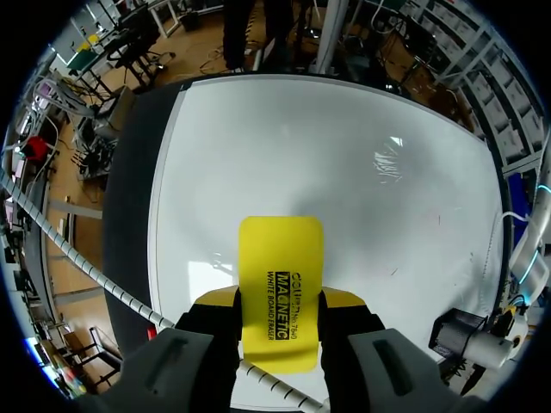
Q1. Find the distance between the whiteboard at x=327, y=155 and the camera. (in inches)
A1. 8.9 inches.

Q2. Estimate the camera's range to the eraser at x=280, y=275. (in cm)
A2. 9.0 centimetres.

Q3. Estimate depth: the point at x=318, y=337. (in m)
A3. 0.085 metres.

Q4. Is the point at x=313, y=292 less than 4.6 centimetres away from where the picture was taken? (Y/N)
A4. N.

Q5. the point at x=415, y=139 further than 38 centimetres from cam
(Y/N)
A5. N.

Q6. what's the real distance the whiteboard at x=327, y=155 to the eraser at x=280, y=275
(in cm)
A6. 18.3 centimetres.

